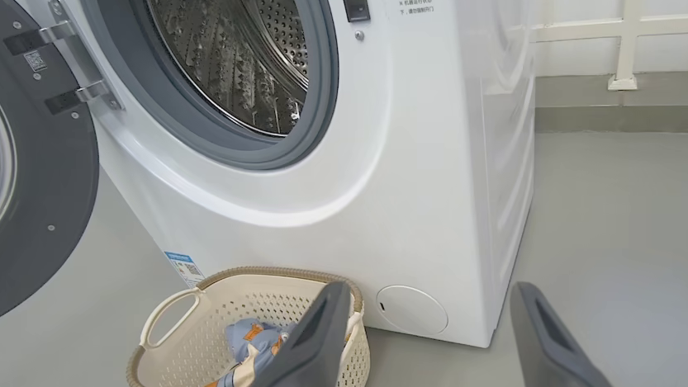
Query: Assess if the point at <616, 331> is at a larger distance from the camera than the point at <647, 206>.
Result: No.
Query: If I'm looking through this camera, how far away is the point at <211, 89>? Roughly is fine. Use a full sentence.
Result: Along the camera's viewing axis, the point at <211, 89> is 62 centimeters out.
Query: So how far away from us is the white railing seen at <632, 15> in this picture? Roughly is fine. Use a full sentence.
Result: The depth of the white railing seen at <632, 15> is 90 centimeters.
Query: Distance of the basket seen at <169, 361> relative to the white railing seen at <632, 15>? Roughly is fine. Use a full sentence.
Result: Measured point to point, the white railing seen at <632, 15> and the basket seen at <169, 361> are 117 centimeters apart.
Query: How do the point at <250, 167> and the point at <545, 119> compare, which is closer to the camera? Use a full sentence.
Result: Of the two, the point at <250, 167> and the point at <545, 119>, the one nearest the camera is the point at <250, 167>.
